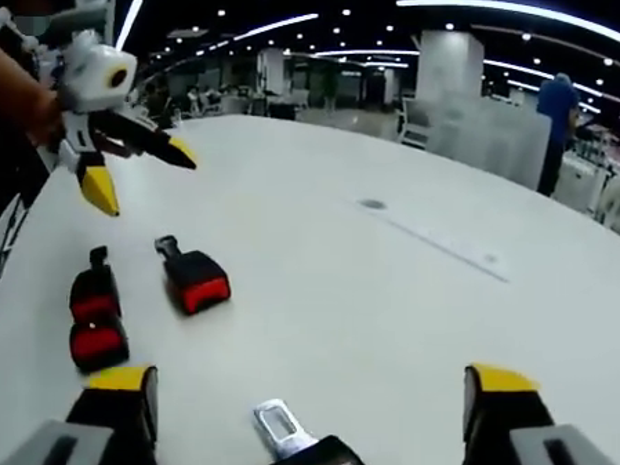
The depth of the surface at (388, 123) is 5.13 m.
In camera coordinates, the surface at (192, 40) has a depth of 5.09 m.
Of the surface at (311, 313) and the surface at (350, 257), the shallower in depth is the surface at (311, 313).
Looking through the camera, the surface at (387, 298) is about 0.28 m away.
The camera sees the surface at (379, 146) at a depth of 0.96 m.
